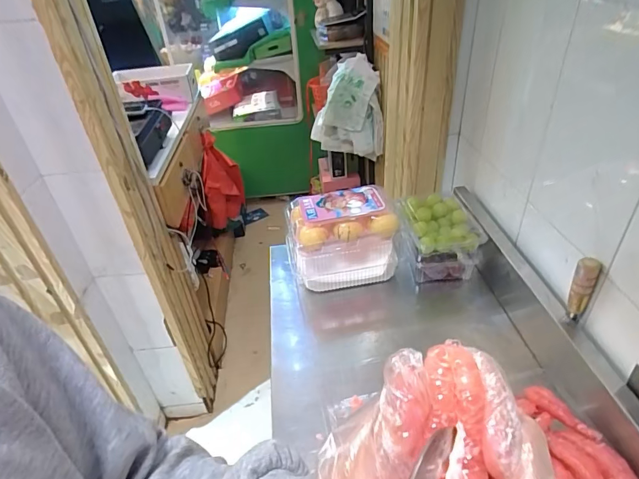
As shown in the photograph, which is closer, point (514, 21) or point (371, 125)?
point (514, 21)

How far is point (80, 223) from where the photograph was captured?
0.975 meters

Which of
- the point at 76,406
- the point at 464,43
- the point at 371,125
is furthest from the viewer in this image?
the point at 371,125

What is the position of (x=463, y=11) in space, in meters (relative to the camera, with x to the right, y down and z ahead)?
(0.283, -0.448, 0.803)

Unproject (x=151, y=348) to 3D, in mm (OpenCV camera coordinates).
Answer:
(-508, 328, 1234)

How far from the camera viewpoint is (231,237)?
2108 mm

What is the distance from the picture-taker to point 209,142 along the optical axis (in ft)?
5.635

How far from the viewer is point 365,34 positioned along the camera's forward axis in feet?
5.173

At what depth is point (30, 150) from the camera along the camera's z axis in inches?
34.61

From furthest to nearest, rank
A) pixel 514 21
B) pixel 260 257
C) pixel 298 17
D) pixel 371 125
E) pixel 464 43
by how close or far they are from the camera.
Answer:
pixel 260 257 > pixel 298 17 > pixel 371 125 > pixel 464 43 > pixel 514 21

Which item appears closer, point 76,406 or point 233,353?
point 76,406

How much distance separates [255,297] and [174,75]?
3.315 feet

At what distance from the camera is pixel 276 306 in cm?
77.4

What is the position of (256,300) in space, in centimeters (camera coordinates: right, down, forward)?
(-29.8, 28.8, 193.3)

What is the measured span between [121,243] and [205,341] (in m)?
0.557

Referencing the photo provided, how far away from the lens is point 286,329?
72.9cm

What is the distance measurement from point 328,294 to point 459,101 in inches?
19.61

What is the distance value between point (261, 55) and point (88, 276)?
4.527ft

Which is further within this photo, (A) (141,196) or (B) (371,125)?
(B) (371,125)

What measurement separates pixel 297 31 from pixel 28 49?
4.167 ft

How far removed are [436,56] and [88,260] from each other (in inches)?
37.23

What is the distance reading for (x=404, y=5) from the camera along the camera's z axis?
0.872 metres

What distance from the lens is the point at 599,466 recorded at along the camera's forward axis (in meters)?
0.456
